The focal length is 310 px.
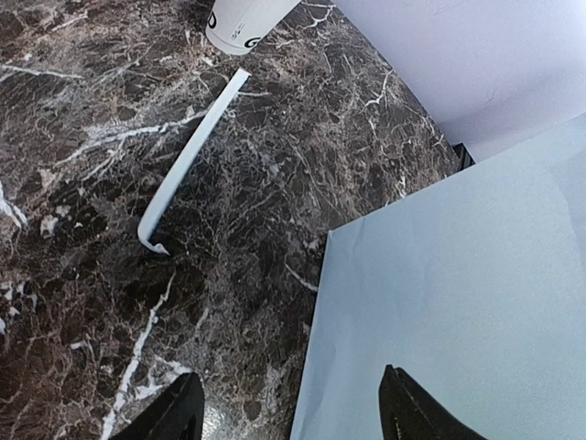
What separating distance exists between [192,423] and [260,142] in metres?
0.255

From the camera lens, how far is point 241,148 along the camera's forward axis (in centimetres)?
28.3

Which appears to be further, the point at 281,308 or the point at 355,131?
the point at 355,131

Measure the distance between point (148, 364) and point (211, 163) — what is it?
0.167 m

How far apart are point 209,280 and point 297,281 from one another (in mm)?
80

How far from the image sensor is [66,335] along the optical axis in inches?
6.26

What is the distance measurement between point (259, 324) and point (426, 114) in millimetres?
532

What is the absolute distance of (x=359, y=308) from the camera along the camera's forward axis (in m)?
0.229

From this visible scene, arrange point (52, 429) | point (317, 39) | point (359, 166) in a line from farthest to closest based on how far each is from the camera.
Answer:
point (317, 39) → point (359, 166) → point (52, 429)

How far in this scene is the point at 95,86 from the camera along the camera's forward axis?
217mm

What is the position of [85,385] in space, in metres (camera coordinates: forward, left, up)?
(0.155, 0.129, -0.106)

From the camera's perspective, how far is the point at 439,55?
1.765 ft

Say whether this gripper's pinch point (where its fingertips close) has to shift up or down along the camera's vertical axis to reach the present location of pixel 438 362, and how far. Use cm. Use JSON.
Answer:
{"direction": "down", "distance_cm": 2.7}

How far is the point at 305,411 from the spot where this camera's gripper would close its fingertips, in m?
0.163

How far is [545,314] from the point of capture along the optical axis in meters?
0.110

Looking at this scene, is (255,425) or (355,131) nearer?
(255,425)

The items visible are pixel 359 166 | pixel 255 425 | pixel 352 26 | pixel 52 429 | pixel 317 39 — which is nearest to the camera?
pixel 52 429

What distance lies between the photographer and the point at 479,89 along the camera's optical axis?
53.9 cm

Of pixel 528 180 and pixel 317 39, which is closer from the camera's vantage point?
pixel 528 180

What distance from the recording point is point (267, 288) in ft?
0.832

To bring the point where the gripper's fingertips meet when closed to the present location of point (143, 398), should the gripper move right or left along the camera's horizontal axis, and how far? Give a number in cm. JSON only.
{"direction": "left", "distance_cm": 9.8}

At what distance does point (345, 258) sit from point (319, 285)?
37mm

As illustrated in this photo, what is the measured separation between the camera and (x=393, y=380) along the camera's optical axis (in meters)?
0.087

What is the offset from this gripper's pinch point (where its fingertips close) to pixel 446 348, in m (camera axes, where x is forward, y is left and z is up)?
(0.061, -0.089, -0.019)

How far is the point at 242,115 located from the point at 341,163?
129 millimetres

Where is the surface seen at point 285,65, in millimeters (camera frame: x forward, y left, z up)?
(359, 0, 194)

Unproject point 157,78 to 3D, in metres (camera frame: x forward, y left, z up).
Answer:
(0.254, 0.119, 0.132)
